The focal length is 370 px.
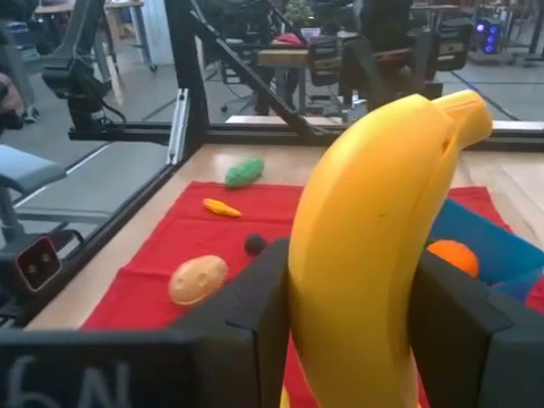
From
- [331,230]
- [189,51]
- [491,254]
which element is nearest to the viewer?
[331,230]

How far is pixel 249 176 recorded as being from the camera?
22.84 inches

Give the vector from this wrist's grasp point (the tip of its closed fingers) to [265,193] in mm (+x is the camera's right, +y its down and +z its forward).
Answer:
(-28, -34, 448)

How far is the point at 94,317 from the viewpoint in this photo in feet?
1.166

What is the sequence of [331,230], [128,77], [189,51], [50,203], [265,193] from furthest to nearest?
[128,77] > [50,203] > [189,51] > [265,193] > [331,230]

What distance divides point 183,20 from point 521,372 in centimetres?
72.4

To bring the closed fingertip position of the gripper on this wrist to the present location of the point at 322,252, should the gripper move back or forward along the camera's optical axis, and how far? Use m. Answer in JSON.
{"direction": "back", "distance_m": 0.029}

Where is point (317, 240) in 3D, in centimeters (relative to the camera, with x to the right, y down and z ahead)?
(1.0, 0.8, 7.9)

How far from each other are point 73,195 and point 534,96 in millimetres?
4311

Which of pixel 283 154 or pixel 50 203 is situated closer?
pixel 283 154

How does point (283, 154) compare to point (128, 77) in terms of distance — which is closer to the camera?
point (283, 154)

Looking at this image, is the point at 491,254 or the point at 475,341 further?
the point at 491,254

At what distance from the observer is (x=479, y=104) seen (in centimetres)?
8.7

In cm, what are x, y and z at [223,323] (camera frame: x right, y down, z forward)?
(-0.8, 2.0, 6.1)

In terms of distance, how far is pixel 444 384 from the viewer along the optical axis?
0.069m

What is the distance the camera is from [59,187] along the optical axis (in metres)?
2.562

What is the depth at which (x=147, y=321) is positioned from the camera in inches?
13.70

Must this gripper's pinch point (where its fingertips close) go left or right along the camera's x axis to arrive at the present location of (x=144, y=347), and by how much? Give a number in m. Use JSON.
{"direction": "left", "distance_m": 0.032}

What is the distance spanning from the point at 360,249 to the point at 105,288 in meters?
0.379

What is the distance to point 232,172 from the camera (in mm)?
569

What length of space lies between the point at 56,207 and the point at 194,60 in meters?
2.004

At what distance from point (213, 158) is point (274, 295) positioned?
0.637 m

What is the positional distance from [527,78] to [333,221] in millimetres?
5446

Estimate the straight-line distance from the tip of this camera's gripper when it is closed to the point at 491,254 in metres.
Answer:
0.297

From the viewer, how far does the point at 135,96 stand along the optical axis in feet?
11.715

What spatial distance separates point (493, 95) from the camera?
3702 millimetres

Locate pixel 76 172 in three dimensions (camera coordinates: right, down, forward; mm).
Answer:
(-1404, -225, 2757)
